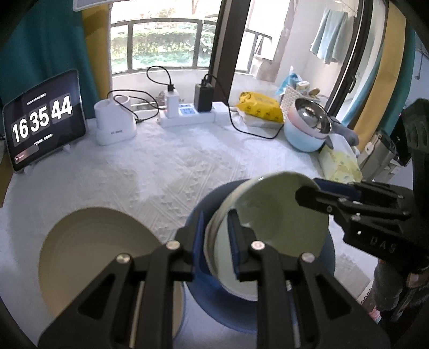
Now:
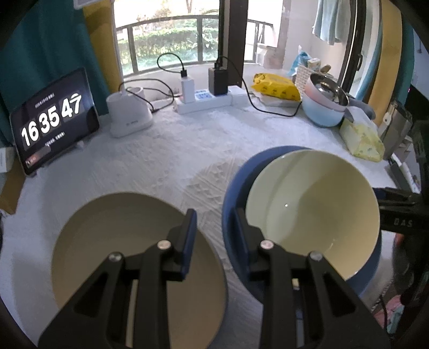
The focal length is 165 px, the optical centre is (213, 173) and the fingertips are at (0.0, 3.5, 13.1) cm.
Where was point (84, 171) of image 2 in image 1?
[69, 175]
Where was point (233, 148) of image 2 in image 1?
[208, 169]
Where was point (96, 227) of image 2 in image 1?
[79, 233]
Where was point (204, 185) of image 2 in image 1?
[176, 204]
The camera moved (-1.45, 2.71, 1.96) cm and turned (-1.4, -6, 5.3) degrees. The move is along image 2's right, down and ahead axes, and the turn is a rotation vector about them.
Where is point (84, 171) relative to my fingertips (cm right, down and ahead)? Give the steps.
In image 1: (69, 175)
Lens distortion: too large to triangulate
Estimated depth: about 23.5 cm
Right of the camera: about -23.6 cm
Down from the camera: about -0.4 cm
From the fingertips = (right, down, depth) - fingertips = (-23.6, -0.4, 23.5) - (0.0, 3.5, 13.1) = (-23.6, -3.9, 10.4) cm
Between the fingers? no
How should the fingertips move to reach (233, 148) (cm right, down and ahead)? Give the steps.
In image 1: (208, 169)
Lens distortion: small
Without the rotation = (208, 169) rotated by (1.4, 6, -5.3) degrees = (225, 165)
Shift in y = 165 - 148 = 17 px
Pixels from centre = 165 - 173 = -8 px
Depth = (focal length * move down - pixels from centre * move ahead) / shift = (165 * 2.71 - (-8) * 1.96) / 17 = (447.15 - (-15.68)) / 17 = 462.83 / 17 = 27.2 cm
Right of the camera = (x - centre x) * depth / focal length = (233 - 213) * 27.2 / 165 = 3.3 cm
Down from the camera = (y - centre y) * depth / focal length = (148 - 173) * 27.2 / 165 = -4.1 cm
From the fingertips = (right, down, depth) - fingertips = (3.3, -4.1, 27.2) - (0.0, 3.5, 13.1) = (3.3, -7.6, 14.1) cm
Between the fingers? no
